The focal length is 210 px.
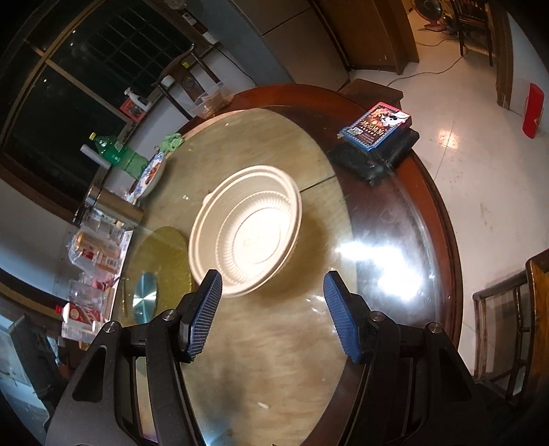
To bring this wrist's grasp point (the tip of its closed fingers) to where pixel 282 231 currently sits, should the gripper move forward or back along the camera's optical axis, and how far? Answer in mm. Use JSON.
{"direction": "forward", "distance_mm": 103}

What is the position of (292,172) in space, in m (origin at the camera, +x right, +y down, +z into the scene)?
(0.031, -0.078, 0.309)

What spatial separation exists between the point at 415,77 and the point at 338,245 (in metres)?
1.782

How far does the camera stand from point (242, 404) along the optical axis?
0.641 feet

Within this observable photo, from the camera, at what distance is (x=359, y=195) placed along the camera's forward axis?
235 millimetres

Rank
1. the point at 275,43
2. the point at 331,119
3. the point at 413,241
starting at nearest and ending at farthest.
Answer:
the point at 413,241, the point at 331,119, the point at 275,43

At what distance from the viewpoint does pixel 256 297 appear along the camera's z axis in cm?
25.6

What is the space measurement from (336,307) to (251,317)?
0.589ft

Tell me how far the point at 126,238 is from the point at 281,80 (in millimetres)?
1321

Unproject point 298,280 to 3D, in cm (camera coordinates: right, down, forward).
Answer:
(3.0, 6.5, 23.6)

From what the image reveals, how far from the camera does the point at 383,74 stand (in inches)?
48.93

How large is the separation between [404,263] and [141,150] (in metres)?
1.709

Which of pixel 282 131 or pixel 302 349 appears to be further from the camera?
pixel 282 131

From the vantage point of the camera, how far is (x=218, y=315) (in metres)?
0.276

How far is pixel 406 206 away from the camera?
197mm

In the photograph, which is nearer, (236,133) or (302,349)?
(302,349)

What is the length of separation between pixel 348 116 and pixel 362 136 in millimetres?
93

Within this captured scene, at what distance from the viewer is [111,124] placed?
110.0cm

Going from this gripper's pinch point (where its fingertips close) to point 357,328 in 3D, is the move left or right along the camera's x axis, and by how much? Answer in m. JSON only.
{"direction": "right", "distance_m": 0.033}

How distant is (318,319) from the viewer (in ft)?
0.668

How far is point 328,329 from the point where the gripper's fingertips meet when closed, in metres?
0.112

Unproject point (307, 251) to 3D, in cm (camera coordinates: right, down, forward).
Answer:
(4.1, 3.2, 24.5)

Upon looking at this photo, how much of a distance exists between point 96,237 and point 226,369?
1.833ft

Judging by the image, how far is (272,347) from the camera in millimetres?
216

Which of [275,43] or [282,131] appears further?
[275,43]

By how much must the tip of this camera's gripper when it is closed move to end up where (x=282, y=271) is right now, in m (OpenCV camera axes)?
(0.012, 0.021, 0.123)

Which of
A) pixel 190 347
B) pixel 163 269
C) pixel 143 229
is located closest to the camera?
pixel 190 347
